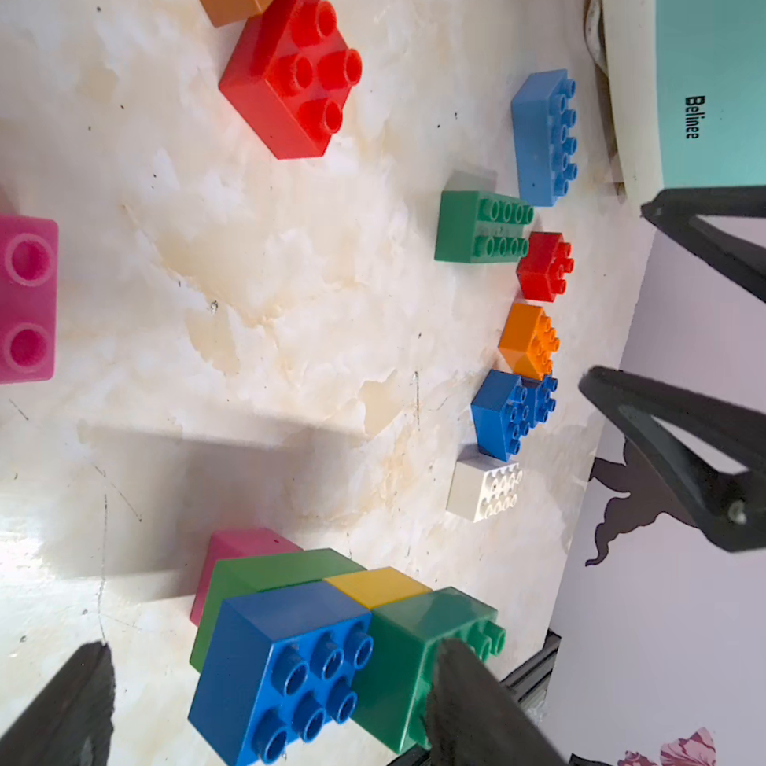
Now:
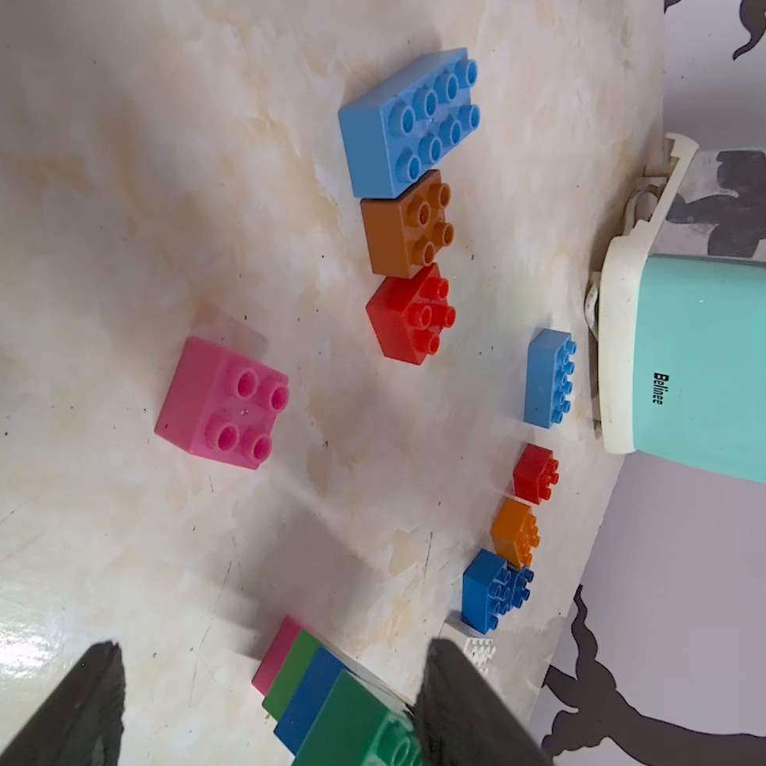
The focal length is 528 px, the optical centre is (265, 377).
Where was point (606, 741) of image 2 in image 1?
[662, 516]
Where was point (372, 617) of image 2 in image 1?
[357, 487]
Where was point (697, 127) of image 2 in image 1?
out of view
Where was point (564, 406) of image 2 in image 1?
[568, 171]
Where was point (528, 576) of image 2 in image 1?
[552, 384]
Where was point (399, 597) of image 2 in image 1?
[388, 455]
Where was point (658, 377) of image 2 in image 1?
[691, 102]
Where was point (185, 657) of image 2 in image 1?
[78, 623]
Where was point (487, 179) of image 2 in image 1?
out of view
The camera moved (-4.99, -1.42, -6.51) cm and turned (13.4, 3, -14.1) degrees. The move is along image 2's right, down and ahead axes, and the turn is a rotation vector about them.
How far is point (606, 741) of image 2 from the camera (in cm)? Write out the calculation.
Same point in image 1: (662, 516)
Lens distortion: small, but non-square pixels can throw off triangulation
Depth by eye ≈ 68.0 cm
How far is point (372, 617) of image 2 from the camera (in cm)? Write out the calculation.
Same point in image 1: (357, 487)
Lens distortion: small, but non-square pixels can throw off triangulation
Depth by eye ≈ 29.7 cm
